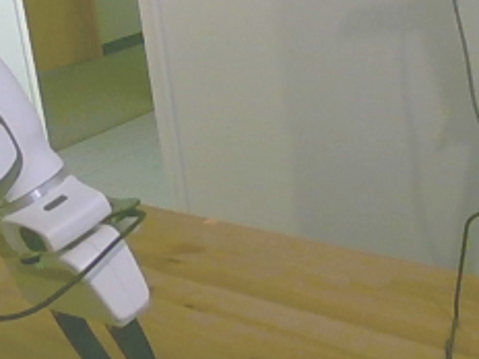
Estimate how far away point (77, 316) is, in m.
0.773
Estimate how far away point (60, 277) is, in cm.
70.0
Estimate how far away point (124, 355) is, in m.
0.697
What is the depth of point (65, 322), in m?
0.773
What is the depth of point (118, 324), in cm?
68.1
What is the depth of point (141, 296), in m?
0.657
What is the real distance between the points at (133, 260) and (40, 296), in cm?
15.4
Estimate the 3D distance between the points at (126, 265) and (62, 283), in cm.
8.1
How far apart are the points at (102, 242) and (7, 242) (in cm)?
9.0
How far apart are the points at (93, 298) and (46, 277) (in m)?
0.082
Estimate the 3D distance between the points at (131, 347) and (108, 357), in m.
0.105
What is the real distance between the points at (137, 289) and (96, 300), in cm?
3.6
